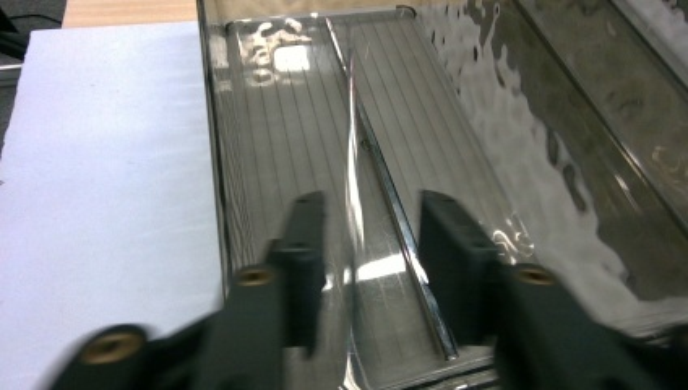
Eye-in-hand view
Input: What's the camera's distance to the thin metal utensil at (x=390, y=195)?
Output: roughly 20 centimeters
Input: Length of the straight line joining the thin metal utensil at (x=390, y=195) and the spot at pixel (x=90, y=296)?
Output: roughly 16 centimeters
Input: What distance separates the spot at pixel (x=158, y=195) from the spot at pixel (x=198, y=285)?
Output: roughly 6 centimeters
